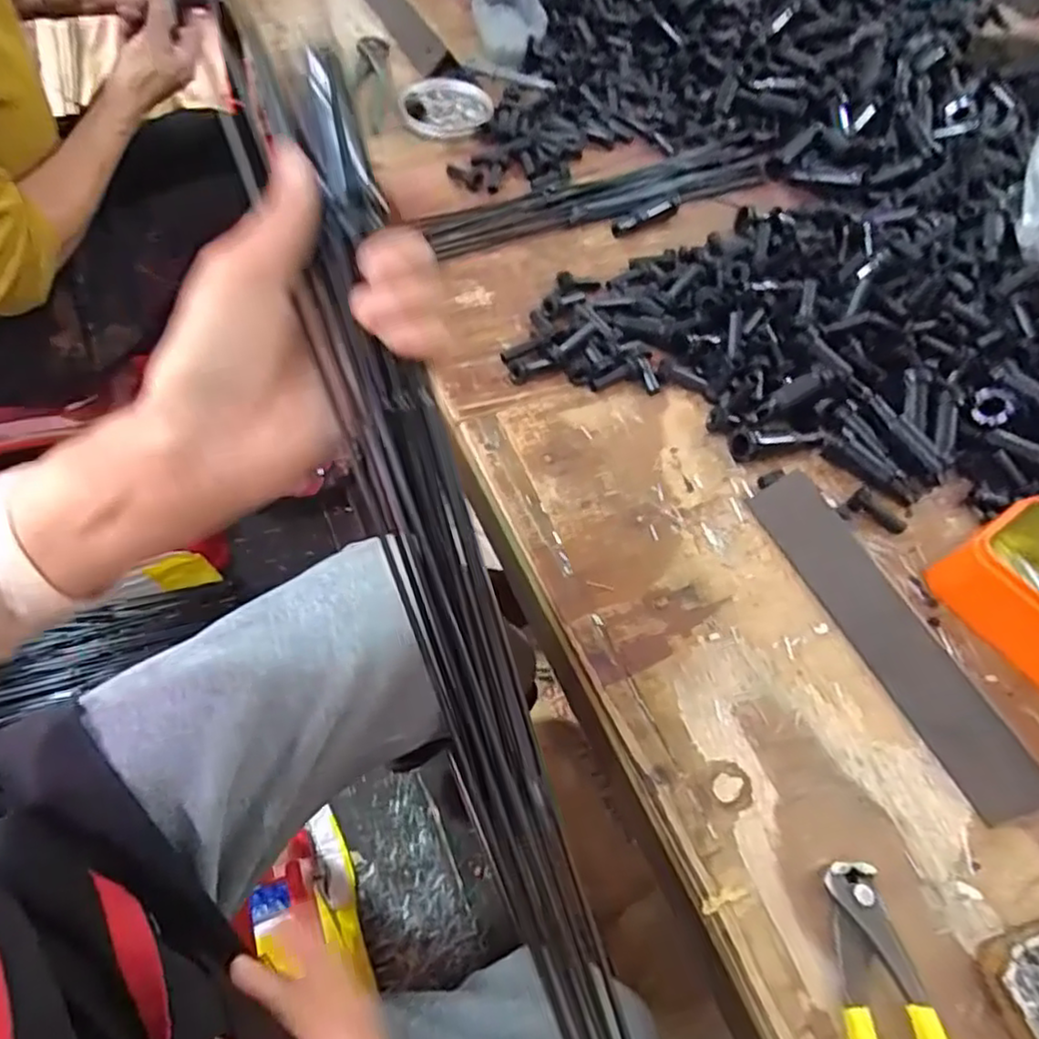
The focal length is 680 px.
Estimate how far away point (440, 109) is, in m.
0.681
